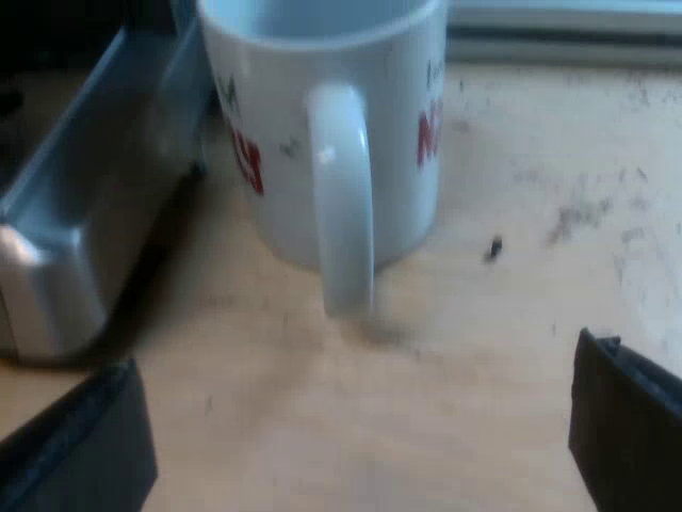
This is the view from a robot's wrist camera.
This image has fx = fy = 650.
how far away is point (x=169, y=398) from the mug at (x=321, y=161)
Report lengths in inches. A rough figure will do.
4 in
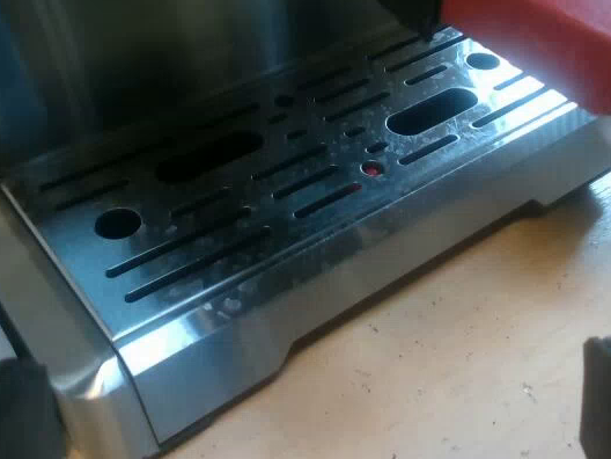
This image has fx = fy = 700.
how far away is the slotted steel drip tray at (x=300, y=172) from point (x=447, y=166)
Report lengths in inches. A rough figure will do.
3 in
